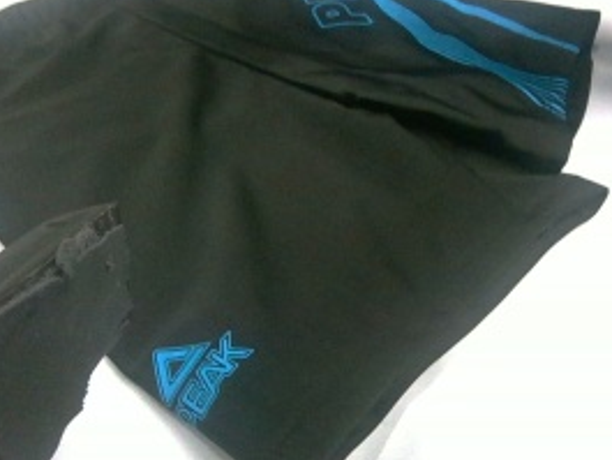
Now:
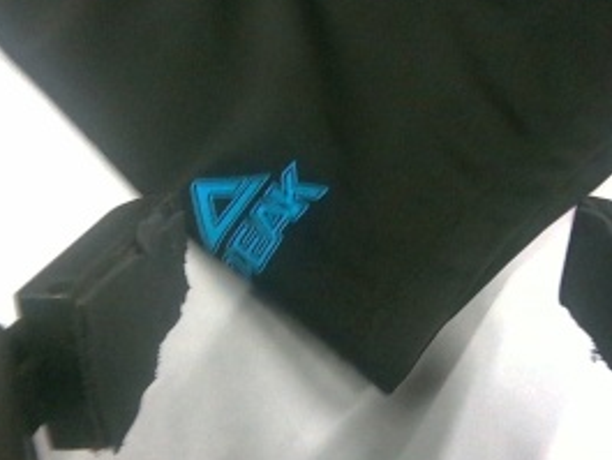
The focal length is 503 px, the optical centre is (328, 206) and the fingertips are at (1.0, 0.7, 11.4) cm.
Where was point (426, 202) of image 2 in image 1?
[331, 353]
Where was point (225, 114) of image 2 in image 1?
[180, 295]
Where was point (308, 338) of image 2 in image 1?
out of view
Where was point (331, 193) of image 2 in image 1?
[256, 352]
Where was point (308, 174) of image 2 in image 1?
[240, 339]
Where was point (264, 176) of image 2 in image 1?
[207, 343]
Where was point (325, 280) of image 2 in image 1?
[251, 421]
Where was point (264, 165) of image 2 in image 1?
[207, 334]
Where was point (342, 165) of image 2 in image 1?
[267, 329]
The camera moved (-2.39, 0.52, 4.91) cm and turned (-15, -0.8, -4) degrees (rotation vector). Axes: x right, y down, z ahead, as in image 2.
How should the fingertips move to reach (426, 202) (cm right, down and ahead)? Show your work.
Same point in image 1: (331, 353)
Lens distortion: small
Without the rotation = (331, 353) rotated by (15, 0.8, 4) degrees = (332, 218)
Disparity in x = 332 − 426 = -94 px
Pixels from centre = 332 − 328 = 4 px
Depth = (focal length × move right − pixels from centre × move ahead) / disparity = (503 × (-2.39) − 4 × 4.91) / (-94) = (-1202.17 − 19.64) / (-94) = -1221.81 / (-94) = 13.0 cm
Right of the camera = (x − centre x) × depth / focal length = (426 − 328) × 13.0 / 503 = 2.5 cm
Down from the camera = (y − centre y) × depth / focal length = (202 − 206) × 13.0 / 503 = -0.1 cm
Offset = (right, down, depth) − fingertips = (2.5, -0.1, 13.0) − (1.0, 0.7, 11.4) = (1.5, -0.8, 1.6) cm
Is that point where the fingertips would close? no
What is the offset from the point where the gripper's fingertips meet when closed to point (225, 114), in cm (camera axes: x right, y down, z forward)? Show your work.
Same point in image 1: (180, 295)
Lens distortion: small
Without the rotation = (180, 295) rotated by (15, 0.8, 4) degrees = (188, 152)
Disparity in y = 152 − 114 = 38 px
Pixels from centre = 152 − 206 = -54 px
Depth = (focal length × move down − pixels from centre × move ahead) / disparity = (503 × 0.52 − (-54) × 4.91) / 38 = (261.56 − (-265.14)) / 38 = 526.7 / 38 = 13.9 cm
Right of the camera = (x − centre x) × depth / focal length = (225 − 328) × 13.9 / 503 = -2.8 cm
Down from the camera = (y − centre y) × depth / focal length = (114 − 206) × 13.9 / 503 = -2.5 cm
Offset = (right, down, depth) − fingertips = (-2.8, -2.5, 13.9) − (1.0, 0.7, 11.4) = (-3.8, -3.2, 2.5) cm
Is that point where the fingertips would close? no
